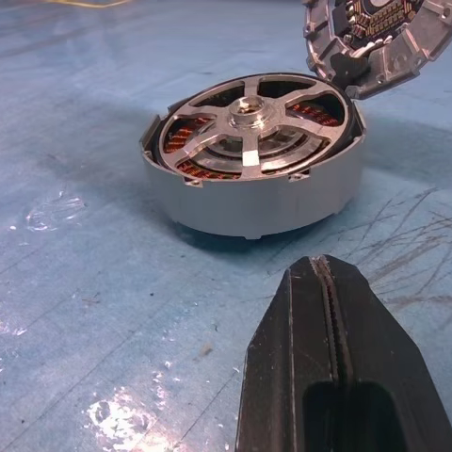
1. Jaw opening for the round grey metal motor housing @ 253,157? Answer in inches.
3.3 inches
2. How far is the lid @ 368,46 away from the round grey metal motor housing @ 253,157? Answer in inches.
3.3 inches
